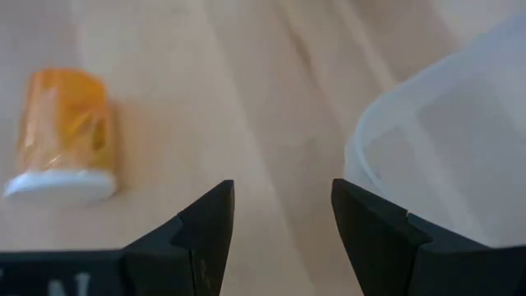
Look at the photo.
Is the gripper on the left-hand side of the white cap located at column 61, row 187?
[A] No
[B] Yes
[A] No
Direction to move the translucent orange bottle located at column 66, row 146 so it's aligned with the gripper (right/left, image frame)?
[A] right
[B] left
[A] right
